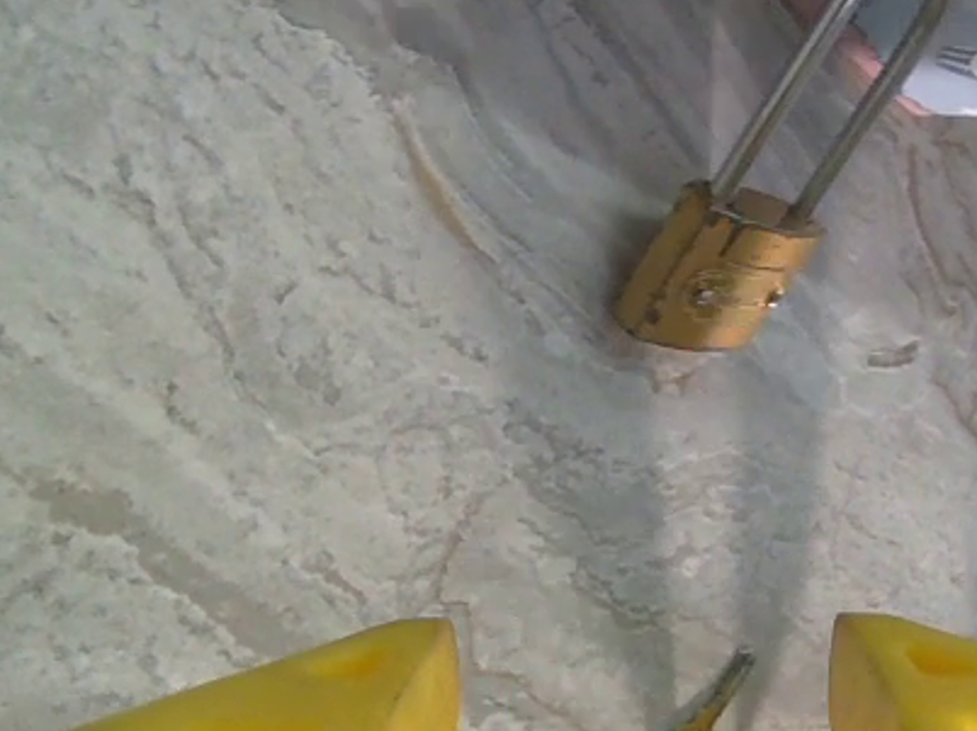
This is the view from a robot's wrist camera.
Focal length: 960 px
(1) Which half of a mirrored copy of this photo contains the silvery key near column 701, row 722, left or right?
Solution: left
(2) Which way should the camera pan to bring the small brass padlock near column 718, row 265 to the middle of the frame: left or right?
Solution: right
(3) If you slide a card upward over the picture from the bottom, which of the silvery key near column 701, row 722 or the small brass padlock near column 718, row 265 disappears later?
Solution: the small brass padlock
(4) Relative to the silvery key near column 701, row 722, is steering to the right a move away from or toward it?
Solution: toward
